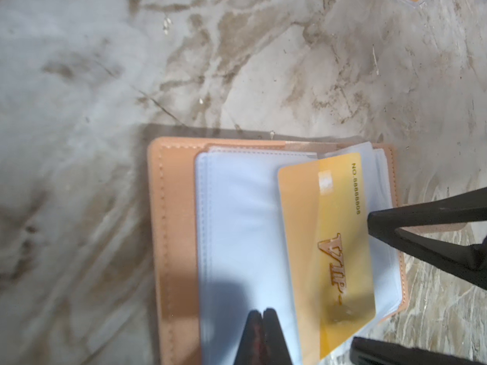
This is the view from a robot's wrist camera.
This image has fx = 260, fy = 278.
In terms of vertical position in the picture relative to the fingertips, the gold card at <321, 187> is further up.
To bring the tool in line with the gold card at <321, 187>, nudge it right.
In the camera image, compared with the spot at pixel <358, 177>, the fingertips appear lower.
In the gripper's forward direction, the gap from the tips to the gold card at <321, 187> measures 4.6 cm.
